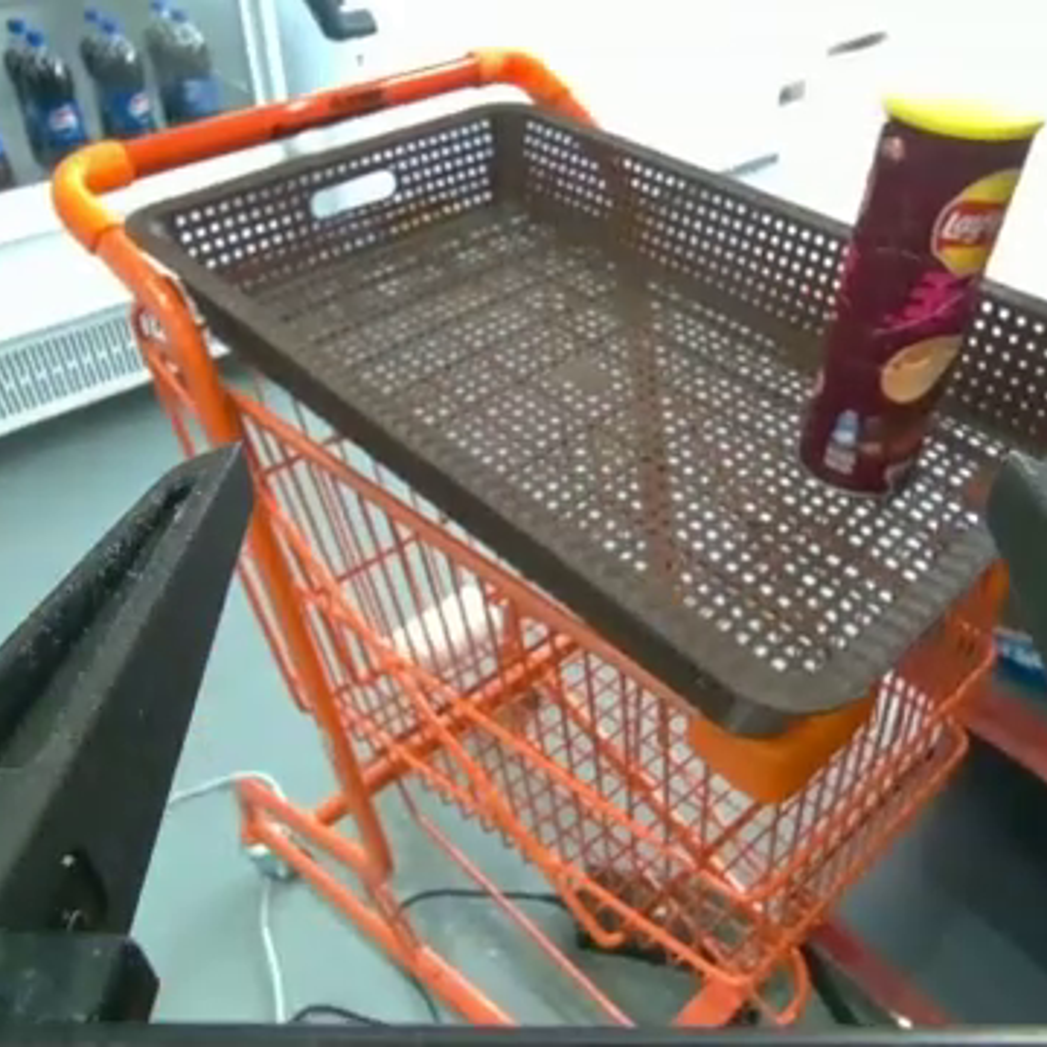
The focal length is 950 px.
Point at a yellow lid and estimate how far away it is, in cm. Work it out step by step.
Position in the image: (961, 117)
Edges: (884, 107), (1036, 129)
Apparent size = √((1036 − 884)² + (129 − 107)²) = 154 px
Actual size ≈ 6.3 cm
Depth = focal length × actual size / apparent size = 950 × 6.3 / 154 = 38.9 cm
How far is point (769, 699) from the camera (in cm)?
34.7
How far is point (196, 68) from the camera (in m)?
1.675
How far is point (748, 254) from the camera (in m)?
0.662
